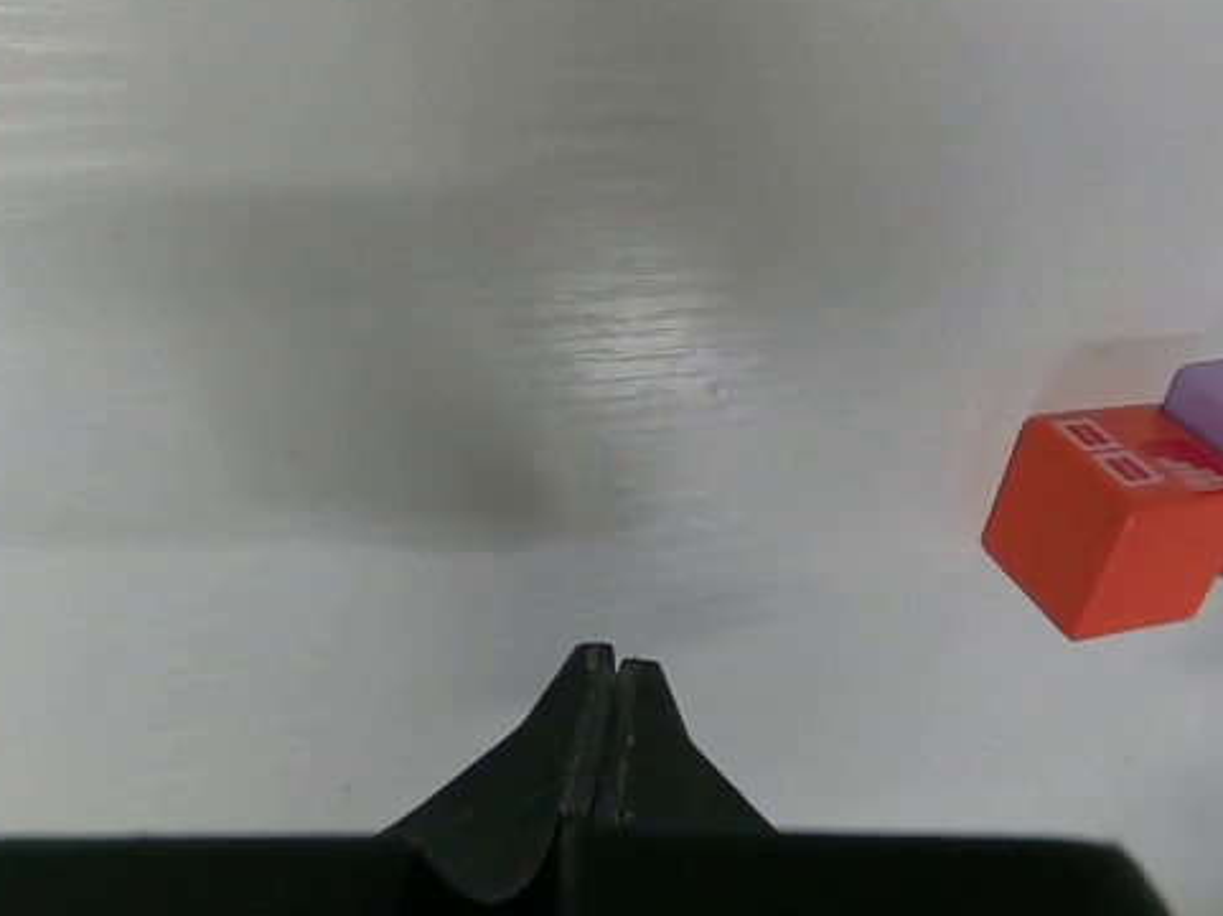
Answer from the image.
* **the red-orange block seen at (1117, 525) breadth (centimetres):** 4.1
